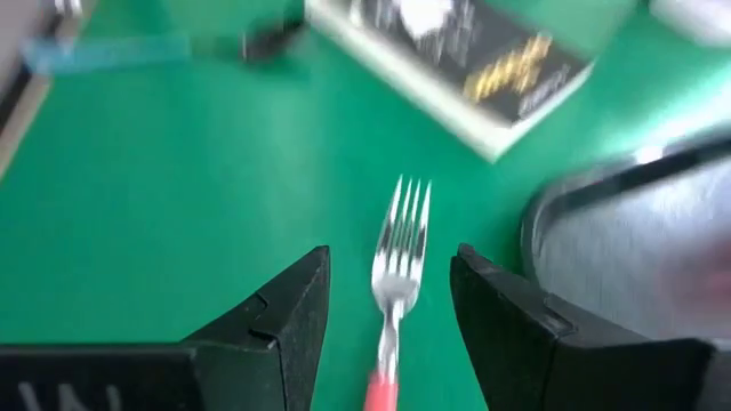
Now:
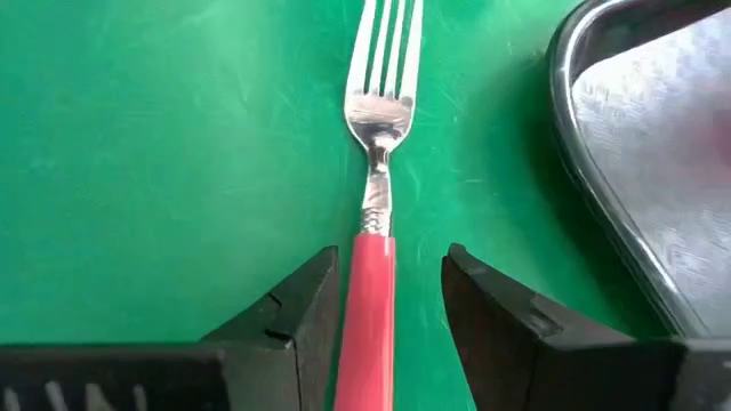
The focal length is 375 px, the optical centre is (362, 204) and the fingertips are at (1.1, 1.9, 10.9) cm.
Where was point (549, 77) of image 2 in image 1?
[521, 234]
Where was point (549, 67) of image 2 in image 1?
[521, 228]
